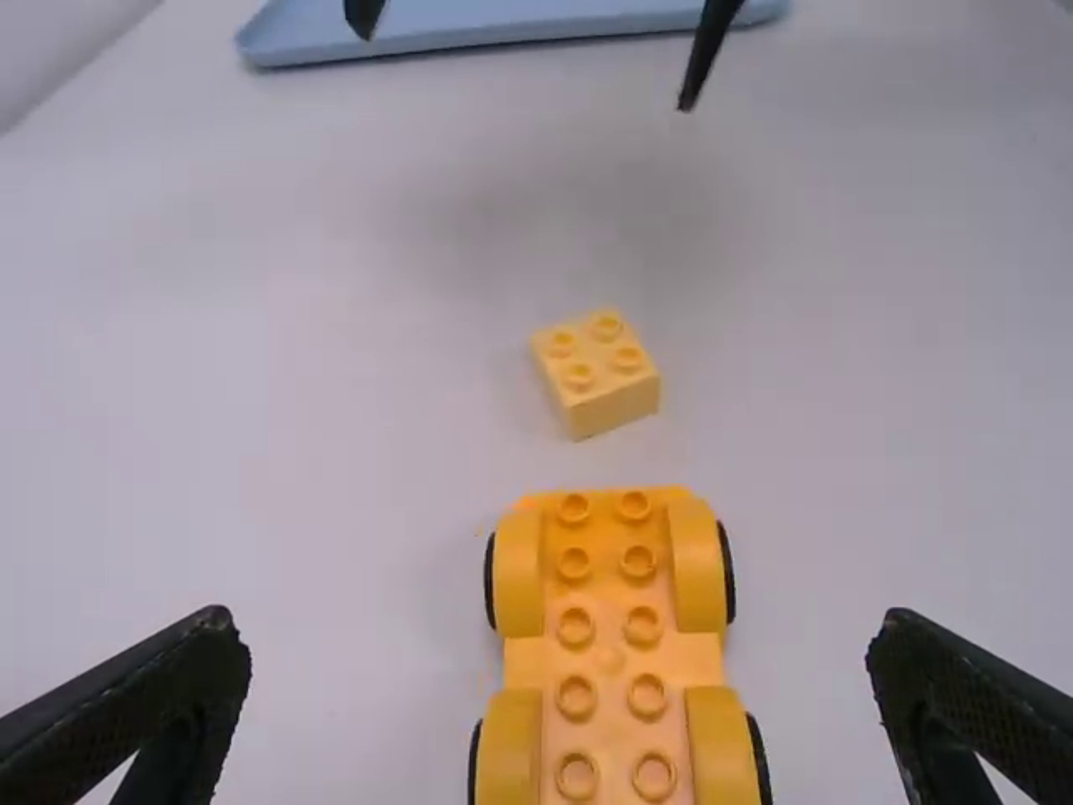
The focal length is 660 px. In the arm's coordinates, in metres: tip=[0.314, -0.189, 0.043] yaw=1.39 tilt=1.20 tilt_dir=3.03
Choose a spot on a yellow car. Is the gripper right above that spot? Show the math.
Yellow car: at (609, 586)
Spot straight below the gripper: (603, 755)
Offset right in the picture ~ 0.004 m
Offset up in the picture ~ 0.038 m
Picture right, in the arm's axes = (cos(yaw), sin(yaw)) = (cos(1.39), sin(1.39)) = (0.180, 0.984)
Picture up, in the arm's axes = (-sin(yaw), cos(yaw)) = (-0.984, 0.180)
Move = offset right * picture right + offset up * picture up = 0.004 * (0.180, 0.984) + 0.038 * (-0.984, 0.180) = (-0.037, 0.011) m
New position = tip + move = (0.314, -0.189) + (-0.037, 0.011) = (0.277, -0.178) m
Length of the move = sqrt((-0.037)**2 + 0.011**2) = 0.039 m
Lined up (within 0.02 m)? 0.039 >= 0.02, so no
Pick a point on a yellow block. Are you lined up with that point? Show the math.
Yellow block: at (601, 376)
Spot straight below the gripper: (603, 755)
Offset right in the picture ~ 0.007 m
Offset up in the picture ~ 0.109 m
Picture right, in the arm's axes = (cos(yaw), sin(yaw)) = (cos(1.39), sin(1.39)) = (0.180, 0.984)
Picture up, in the arm's axes = (-sin(yaw), cos(yaw)) = (-0.984, 0.180)
Move = offset right * picture right + offset up * picture up = 0.007 * (0.180, 0.984) + 0.109 * (-0.984, 0.180) = (-0.106, 0.027) m
New position = tip + move = (0.314, -0.189) + (-0.106, 0.027) = (0.208, -0.162) m
Length of the move = sqrt((-0.106)**2 + 0.027**2) = 0.109 m
Lined up (within 0.02 m)? 0.109 >= 0.02, so no
